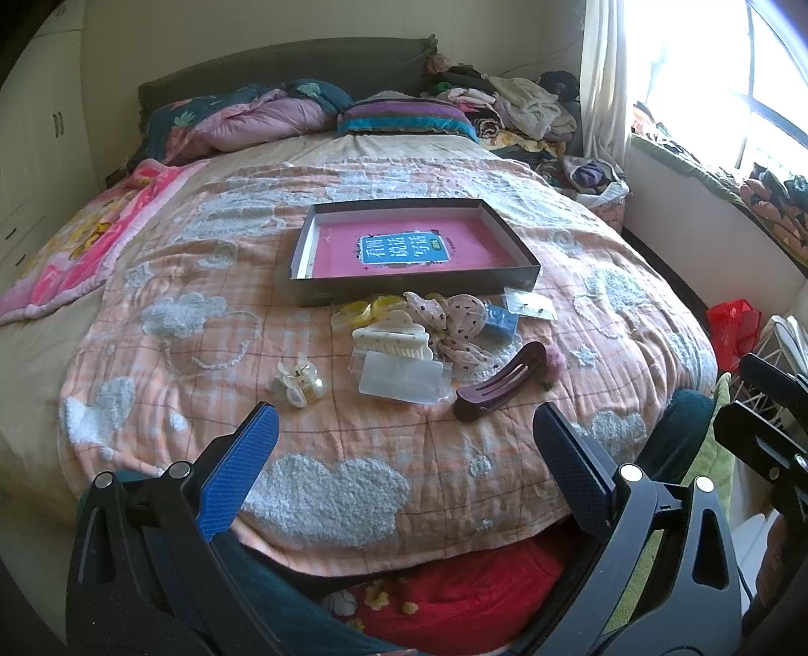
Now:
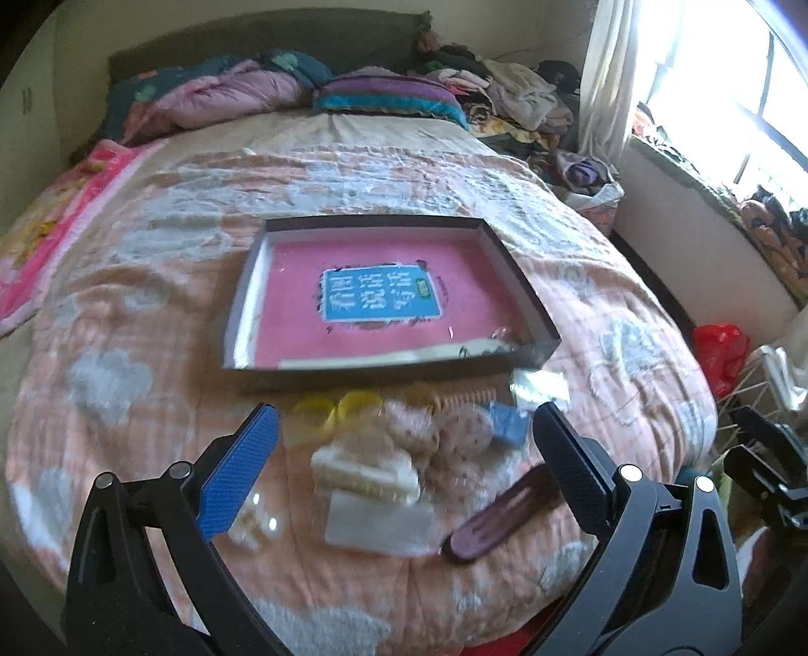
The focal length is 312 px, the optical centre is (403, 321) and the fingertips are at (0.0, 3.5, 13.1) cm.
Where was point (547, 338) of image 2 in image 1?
[528, 264]
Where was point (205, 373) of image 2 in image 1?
[271, 299]
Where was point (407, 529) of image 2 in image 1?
[424, 381]
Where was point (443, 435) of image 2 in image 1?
[449, 319]
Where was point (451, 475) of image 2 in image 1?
[457, 348]
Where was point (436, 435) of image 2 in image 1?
[443, 315]
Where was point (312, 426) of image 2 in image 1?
[353, 315]
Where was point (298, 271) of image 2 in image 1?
[340, 238]
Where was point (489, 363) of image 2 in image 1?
[483, 280]
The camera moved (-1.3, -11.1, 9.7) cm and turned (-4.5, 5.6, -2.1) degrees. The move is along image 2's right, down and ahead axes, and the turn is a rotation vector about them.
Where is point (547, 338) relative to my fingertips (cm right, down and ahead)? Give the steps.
Same point in image 1: (528, 264)
Lens distortion: small
Without the rotation = (528, 264) rotated by (4.5, -5.6, 2.1) degrees = (498, 245)
Shift in y = 245 − 338 = -93 px
Pixels from centre = 245 − 321 = -76 px
Depth = (focal length × move down − pixels from centre × move ahead) ÷ shift = (312 × (-11.1) − (-76) × 9.7) ÷ (-93) = (-3463.2 − (-737.2)) ÷ (-93) = -2726 ÷ (-93) = 29.3 cm
Right of the camera ≈ 14.6 cm
Down from the camera ≈ 1.7 cm
Offset = (right, down, depth) − fingertips = (14.6, 1.7, 29.3) − (0.0, 3.5, 13.1) = (14.6, -1.8, 16.2) cm
Between the fingers? no
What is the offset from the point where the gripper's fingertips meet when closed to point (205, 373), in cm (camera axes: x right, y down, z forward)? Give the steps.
Same point in image 1: (271, 299)
Lens distortion: too large to triangulate
Estimated depth ≈ 24.2 cm
Right of the camera ≈ -18.2 cm
Down from the camera ≈ 4.8 cm
Offset = (right, down, depth) − fingertips = (-18.2, 4.8, 24.2) − (0.0, 3.5, 13.1) = (-18.2, 1.3, 11.1) cm
Between the fingers? no
